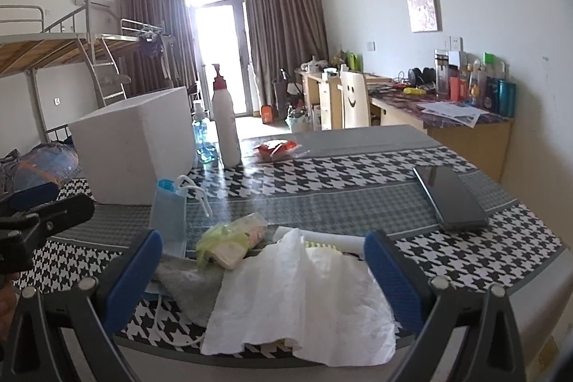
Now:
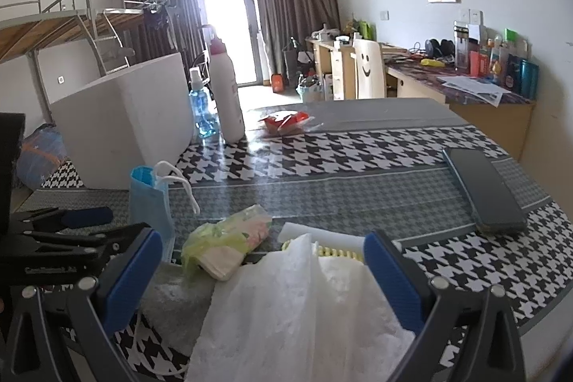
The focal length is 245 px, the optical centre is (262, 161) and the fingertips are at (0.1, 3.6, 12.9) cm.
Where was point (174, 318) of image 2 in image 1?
[191, 297]
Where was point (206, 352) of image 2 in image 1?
[220, 319]
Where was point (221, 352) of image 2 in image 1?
[233, 316]
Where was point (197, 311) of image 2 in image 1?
[209, 293]
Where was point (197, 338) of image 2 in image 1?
[211, 312]
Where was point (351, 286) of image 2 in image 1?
[332, 268]
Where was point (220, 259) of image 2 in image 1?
[228, 252]
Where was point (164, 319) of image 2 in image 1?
[184, 296]
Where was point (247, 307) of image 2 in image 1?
[252, 282]
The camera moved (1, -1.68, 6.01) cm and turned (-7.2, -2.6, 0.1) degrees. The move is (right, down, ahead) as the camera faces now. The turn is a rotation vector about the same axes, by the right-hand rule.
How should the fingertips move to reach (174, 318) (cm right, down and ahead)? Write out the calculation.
Match in image 1: (191, 297)
Lens distortion: too large to triangulate
Estimated depth ≈ 13.5 cm
Right of the camera ≈ -6.1 cm
Down from the camera ≈ 10.8 cm
Offset = (right, down, depth) − fingertips = (-6.1, 10.8, 13.5) − (0.1, 3.6, 12.9) = (-6.2, 7.2, 0.6) cm
Between the fingers? no
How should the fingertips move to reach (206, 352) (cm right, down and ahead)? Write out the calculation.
Match in image 1: (220, 319)
Lens distortion: too large to triangulate
Estimated depth ≈ 11.4 cm
Right of the camera ≈ -3.5 cm
Down from the camera ≈ 11.8 cm
Offset = (right, down, depth) − fingertips = (-3.5, 11.8, 11.4) − (0.1, 3.6, 12.9) = (-3.6, 8.2, -1.5) cm
Between the fingers? no
